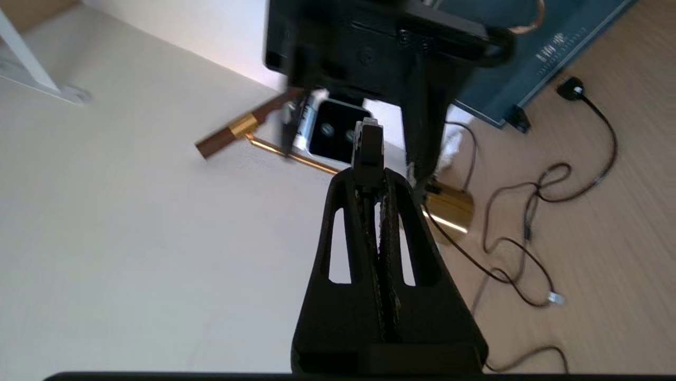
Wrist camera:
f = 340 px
measured depth of the point at (50, 21) (inches): 26.5
closer one (the point at (206, 45), the point at (470, 242)): point at (470, 242)
depth reading for the point at (352, 187) (inches): 4.6
